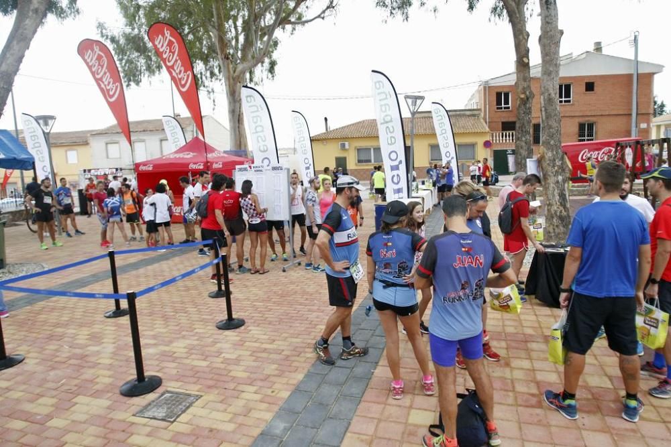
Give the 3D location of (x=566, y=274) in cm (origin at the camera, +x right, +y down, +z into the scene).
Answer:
(168, 37, 318)

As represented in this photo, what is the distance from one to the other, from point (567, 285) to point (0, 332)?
5.33m

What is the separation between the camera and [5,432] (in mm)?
3420

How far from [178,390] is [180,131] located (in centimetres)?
1525

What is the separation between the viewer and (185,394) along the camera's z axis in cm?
389

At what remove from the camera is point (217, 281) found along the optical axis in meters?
7.28

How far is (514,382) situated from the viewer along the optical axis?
3.79 metres

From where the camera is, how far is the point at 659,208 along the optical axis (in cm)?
342

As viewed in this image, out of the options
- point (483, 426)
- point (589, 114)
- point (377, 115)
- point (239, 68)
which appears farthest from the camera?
point (589, 114)

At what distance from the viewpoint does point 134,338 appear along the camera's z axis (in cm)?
397

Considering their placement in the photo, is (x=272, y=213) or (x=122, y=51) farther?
(x=122, y=51)

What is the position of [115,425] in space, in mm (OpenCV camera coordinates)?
(-1739, 1598, 3457)

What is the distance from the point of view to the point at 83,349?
16.4 ft

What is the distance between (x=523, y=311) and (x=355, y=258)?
2.68 m

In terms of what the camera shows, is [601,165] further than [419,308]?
No

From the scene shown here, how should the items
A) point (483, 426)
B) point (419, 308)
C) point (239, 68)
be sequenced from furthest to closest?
point (239, 68) > point (419, 308) > point (483, 426)

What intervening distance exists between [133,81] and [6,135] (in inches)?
519

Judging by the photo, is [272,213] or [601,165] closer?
[601,165]

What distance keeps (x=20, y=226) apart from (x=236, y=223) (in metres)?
15.8

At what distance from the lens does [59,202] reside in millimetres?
12992

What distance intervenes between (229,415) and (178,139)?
15.9m

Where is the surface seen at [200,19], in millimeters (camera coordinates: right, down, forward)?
(-5726, -8668, 18500)

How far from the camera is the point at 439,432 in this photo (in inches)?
119
